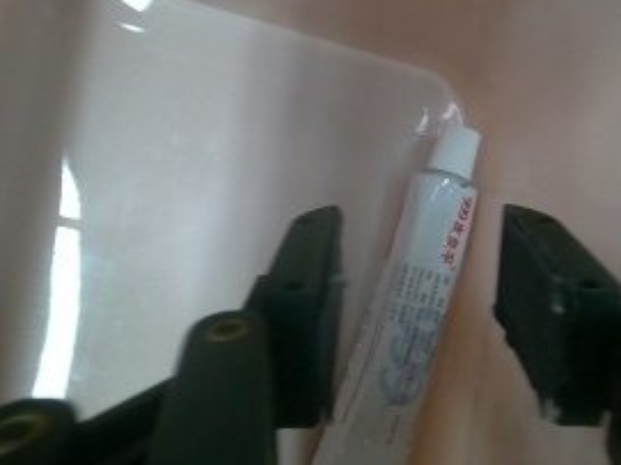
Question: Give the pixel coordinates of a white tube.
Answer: (434, 230)

